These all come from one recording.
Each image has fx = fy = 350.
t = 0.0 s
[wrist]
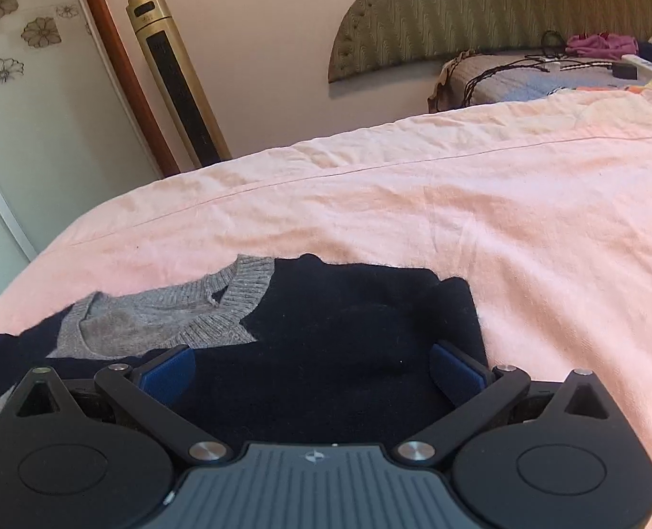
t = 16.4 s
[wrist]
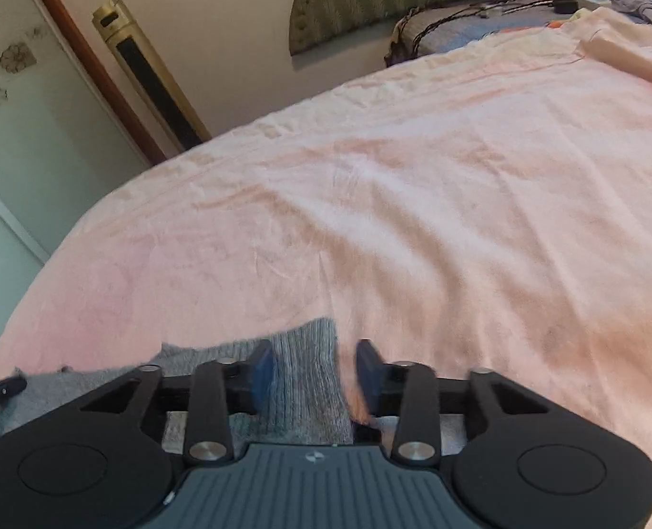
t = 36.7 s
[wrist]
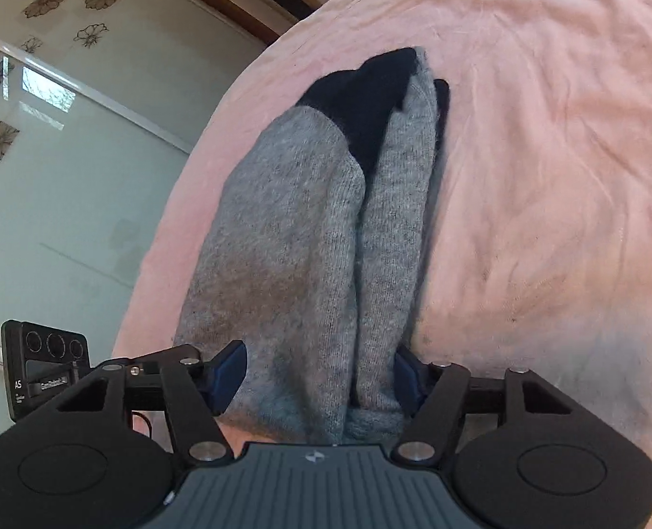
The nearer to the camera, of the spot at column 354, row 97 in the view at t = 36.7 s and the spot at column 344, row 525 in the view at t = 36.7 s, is the spot at column 344, row 525 in the view at t = 36.7 s.
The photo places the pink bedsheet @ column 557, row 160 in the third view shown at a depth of 12.5cm.
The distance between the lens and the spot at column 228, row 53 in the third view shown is 116.4cm.
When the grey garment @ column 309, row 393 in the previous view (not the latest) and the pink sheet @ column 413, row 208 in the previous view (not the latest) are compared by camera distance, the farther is the pink sheet.
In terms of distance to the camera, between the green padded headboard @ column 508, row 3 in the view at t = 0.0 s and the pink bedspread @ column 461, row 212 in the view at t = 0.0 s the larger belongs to the green padded headboard.
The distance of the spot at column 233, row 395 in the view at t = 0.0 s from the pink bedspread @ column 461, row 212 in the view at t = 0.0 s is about 17.8cm.
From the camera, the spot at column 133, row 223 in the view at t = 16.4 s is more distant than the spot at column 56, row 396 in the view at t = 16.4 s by 23.5cm.
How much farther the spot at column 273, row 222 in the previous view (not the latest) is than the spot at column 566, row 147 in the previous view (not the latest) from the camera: 8.7cm.
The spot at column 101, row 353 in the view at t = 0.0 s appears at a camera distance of 20.1cm.
